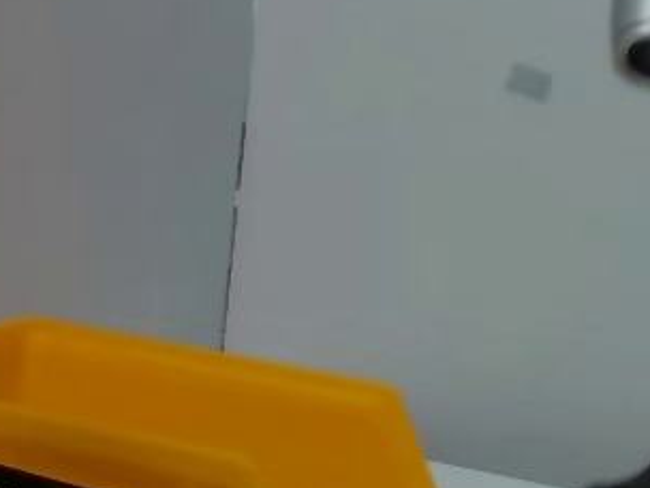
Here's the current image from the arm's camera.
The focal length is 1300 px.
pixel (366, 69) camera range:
0.925 m
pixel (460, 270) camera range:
0.930 m
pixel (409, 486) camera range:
0.535 m
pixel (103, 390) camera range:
0.582 m
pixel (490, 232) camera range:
0.925 m
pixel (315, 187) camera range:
0.938 m
